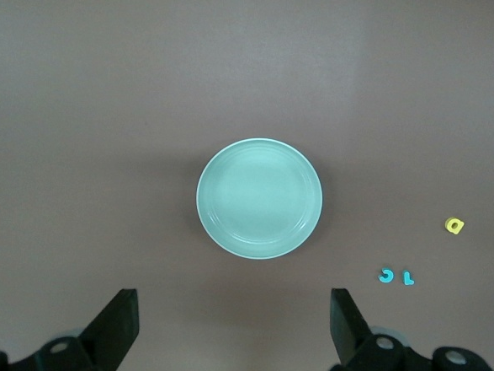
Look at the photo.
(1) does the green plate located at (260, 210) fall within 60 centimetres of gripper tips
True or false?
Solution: True.
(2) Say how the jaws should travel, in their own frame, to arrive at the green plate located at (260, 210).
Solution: Right: 1.7 centimetres, then down: 3.3 centimetres, then forward: 37.2 centimetres.
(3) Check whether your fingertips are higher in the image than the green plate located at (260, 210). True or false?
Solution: False.
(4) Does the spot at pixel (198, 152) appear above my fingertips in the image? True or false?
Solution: True.
